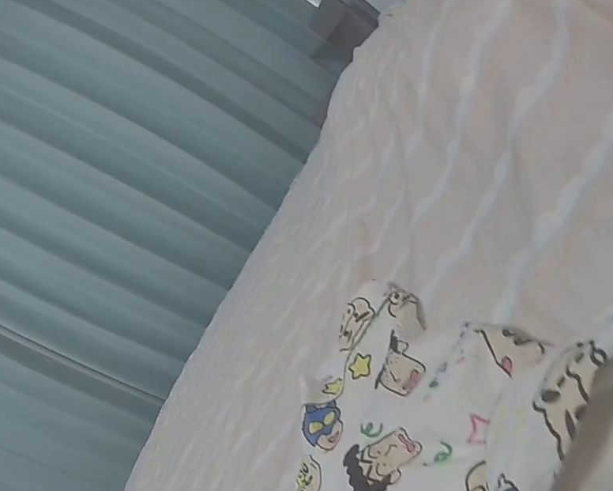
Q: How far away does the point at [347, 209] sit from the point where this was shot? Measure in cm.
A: Maybe 59.5 centimetres.
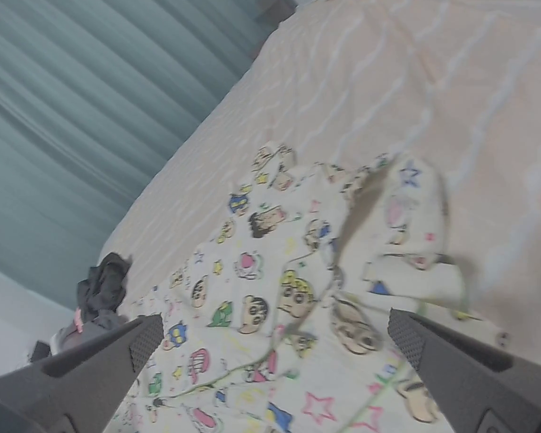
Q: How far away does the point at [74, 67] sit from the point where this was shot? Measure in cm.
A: Maybe 111.9 centimetres.
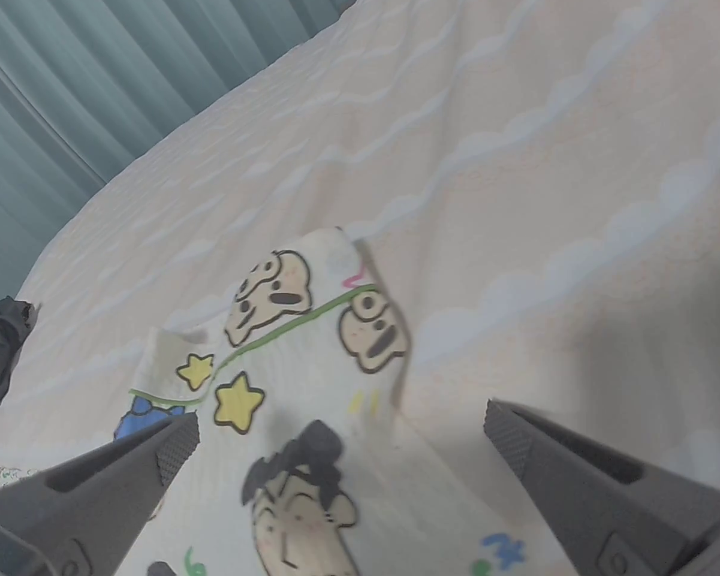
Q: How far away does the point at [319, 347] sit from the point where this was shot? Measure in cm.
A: Maybe 11.7 centimetres.
